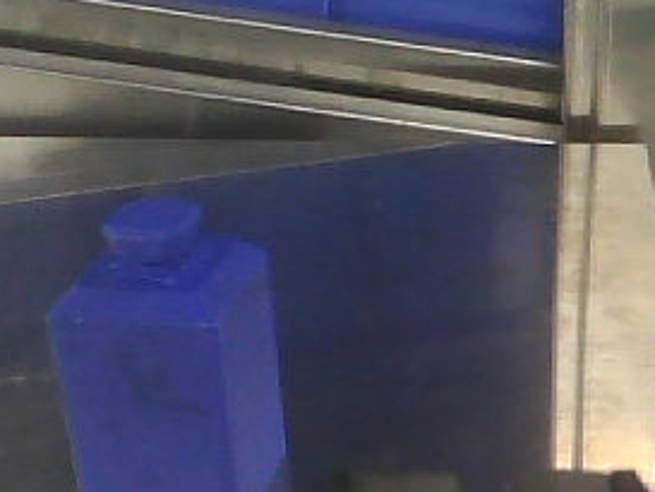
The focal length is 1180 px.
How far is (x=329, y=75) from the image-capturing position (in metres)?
0.648

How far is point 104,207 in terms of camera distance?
0.548m

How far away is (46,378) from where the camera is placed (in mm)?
415

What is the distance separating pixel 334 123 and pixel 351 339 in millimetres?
217

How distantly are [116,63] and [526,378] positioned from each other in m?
0.339

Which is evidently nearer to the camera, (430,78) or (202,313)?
(202,313)

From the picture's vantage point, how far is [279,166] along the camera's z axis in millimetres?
584

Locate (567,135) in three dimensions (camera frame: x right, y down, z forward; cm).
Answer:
(12.2, -5.6, 59.4)

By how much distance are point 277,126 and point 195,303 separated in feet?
1.071

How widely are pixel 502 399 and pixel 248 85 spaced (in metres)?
0.310

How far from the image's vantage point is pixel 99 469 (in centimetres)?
32.7

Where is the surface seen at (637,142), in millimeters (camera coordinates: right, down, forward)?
(154, -52, 581)

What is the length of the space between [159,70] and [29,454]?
31.2 centimetres

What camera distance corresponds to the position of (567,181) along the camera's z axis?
0.537 m

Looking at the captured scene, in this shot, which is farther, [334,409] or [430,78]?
[430,78]

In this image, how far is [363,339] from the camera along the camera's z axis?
1.385 feet

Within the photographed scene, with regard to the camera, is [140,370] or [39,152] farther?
[39,152]

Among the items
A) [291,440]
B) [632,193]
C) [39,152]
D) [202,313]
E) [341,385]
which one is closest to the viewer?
[202,313]

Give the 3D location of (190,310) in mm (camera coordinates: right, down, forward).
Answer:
(-33, 16, 303)

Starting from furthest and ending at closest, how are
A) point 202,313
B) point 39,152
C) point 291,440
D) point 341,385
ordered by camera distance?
point 39,152 → point 341,385 → point 291,440 → point 202,313

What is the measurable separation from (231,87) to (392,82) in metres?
0.085

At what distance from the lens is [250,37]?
646 millimetres

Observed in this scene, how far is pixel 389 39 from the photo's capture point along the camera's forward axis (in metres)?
0.637
